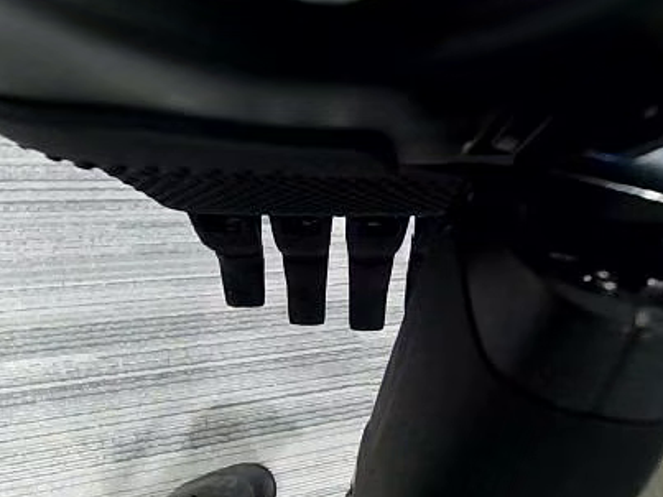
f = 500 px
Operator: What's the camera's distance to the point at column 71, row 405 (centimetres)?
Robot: Approximately 51.1 cm
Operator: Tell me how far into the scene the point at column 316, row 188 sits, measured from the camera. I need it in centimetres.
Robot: Approximately 7.5 cm
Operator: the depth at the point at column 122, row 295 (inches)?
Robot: Approximately 21.9 in
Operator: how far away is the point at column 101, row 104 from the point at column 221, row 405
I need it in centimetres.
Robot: Approximately 52.4 cm
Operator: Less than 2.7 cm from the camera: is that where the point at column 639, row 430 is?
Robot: No
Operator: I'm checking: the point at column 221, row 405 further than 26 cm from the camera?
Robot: Yes
